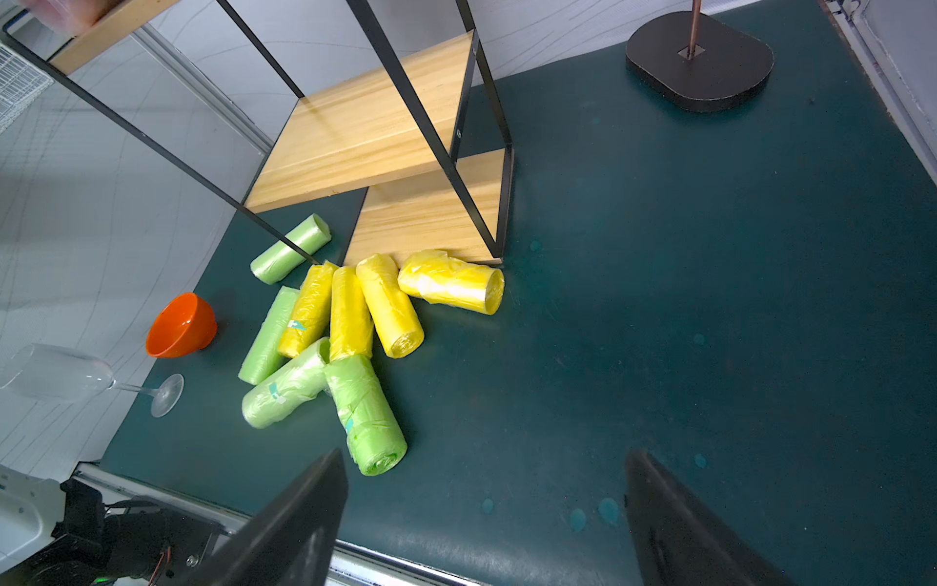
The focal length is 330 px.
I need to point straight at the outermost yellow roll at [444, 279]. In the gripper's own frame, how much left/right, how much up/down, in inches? 1.7 in left / 3.3 in down
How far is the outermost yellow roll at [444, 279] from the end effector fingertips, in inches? 12.6 in
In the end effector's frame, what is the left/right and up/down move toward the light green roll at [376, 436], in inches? 4.4 in left / 7.8 in down
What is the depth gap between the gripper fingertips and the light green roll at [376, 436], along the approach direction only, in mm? 184 mm
